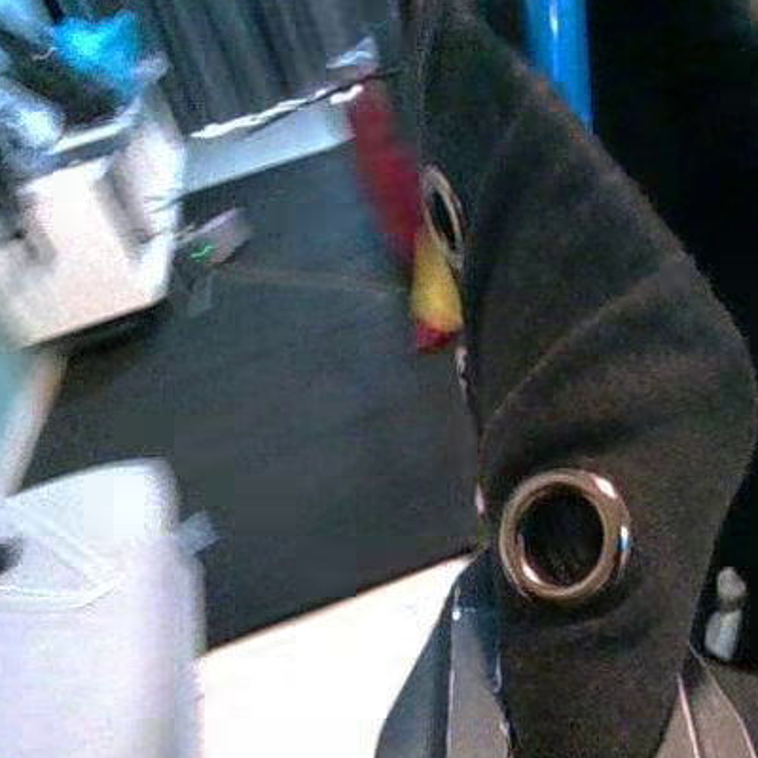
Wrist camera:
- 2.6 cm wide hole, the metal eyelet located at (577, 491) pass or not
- Yes
